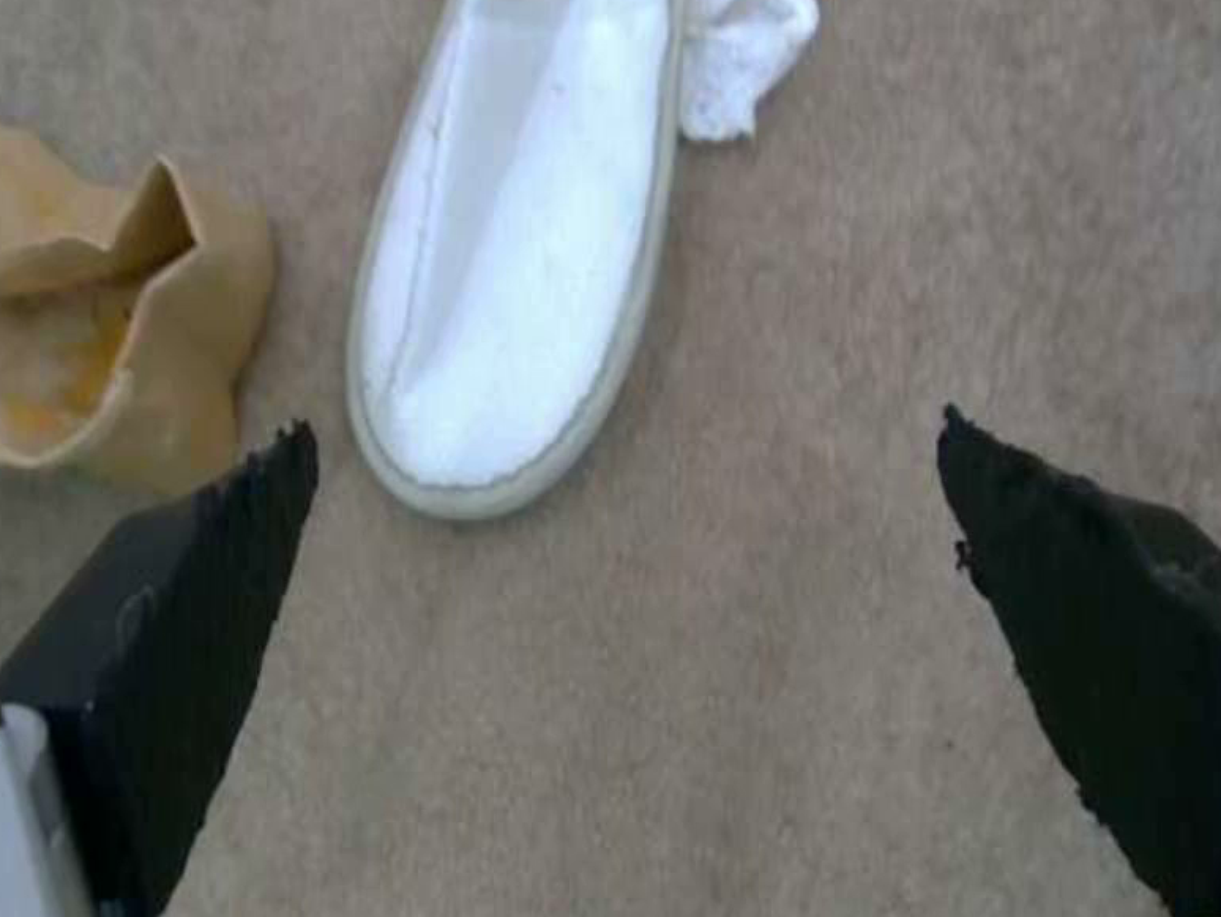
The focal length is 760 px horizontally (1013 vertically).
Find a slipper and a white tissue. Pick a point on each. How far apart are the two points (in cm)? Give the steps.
Slipper: pixel (508, 272), depth ≈ 25.9 cm
White tissue: pixel (751, 27), depth ≈ 29.0 cm
Gap across the image ≈ 11.8 cm
Depth gap = 29.0 - 25.9 = 3.1 cm
Total distance = √(gap across the image² + depth gap²) = √(11.8² + 3.1²) = 12.2 cm
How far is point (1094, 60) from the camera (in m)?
0.305
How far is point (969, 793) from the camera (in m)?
0.245
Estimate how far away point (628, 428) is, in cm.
27.8
